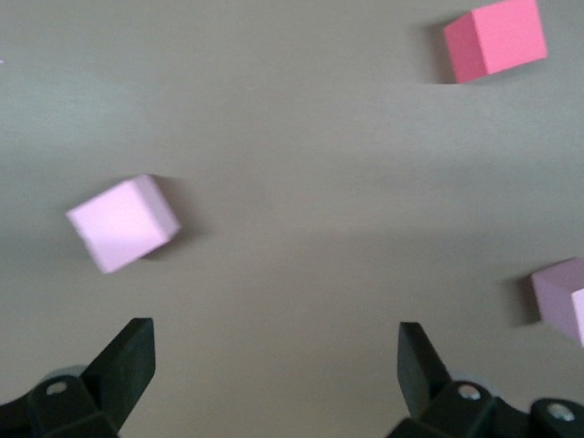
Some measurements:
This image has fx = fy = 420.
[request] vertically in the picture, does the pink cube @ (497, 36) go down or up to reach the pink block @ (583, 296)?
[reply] down
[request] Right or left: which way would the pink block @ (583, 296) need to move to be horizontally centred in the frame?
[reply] left
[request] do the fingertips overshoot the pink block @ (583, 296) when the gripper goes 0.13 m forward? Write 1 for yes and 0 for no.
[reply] 0
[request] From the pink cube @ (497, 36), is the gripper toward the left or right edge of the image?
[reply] left
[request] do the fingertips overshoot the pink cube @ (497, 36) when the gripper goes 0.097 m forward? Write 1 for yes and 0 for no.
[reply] 0
